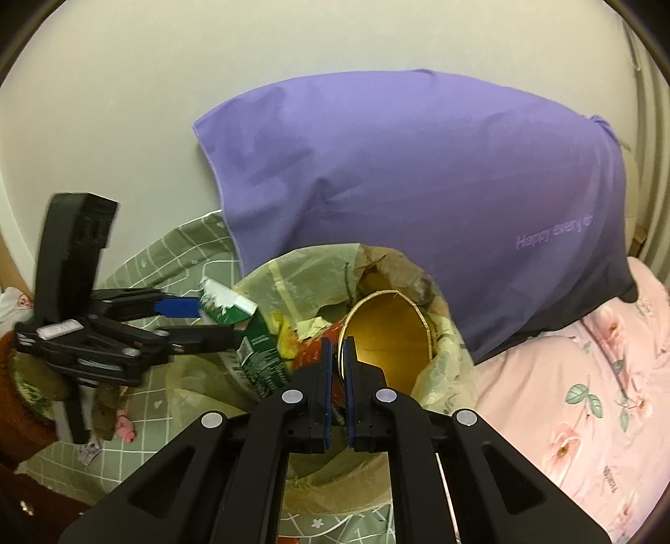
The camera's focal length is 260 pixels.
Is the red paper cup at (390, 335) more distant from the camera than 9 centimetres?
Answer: Yes
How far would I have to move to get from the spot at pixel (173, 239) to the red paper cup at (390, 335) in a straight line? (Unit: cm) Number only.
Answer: 36.4
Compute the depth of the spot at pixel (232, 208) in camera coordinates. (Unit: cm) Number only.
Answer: 30.9
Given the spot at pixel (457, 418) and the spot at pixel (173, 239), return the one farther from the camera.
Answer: spot at pixel (173, 239)
